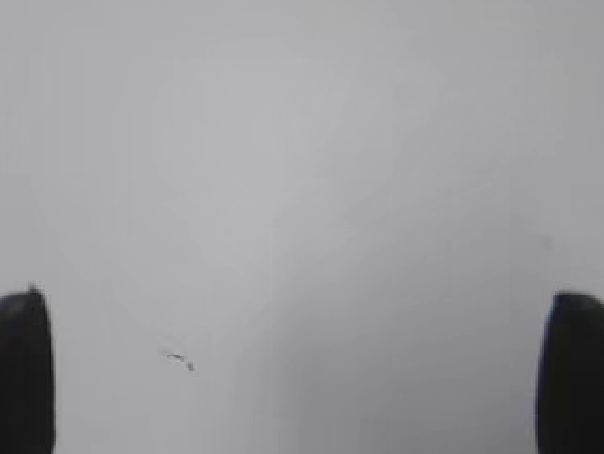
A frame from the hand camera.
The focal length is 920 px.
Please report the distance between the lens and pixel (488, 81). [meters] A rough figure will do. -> Pixel (488, 81) sits about 0.38 m away.
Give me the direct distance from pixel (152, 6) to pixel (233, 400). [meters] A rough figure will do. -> Straight line: 0.17 m.
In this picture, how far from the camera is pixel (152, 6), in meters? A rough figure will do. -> Maybe 0.39 m.
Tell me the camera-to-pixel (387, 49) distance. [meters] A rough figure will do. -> Somewhere near 0.38 m.
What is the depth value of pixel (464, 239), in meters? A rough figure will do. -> It's roughly 0.38 m from the lens.
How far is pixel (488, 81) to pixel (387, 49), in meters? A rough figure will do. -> My estimate is 0.04 m.
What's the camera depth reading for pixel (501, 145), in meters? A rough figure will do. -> Roughly 0.38 m from the viewpoint.
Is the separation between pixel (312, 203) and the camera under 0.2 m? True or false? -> false
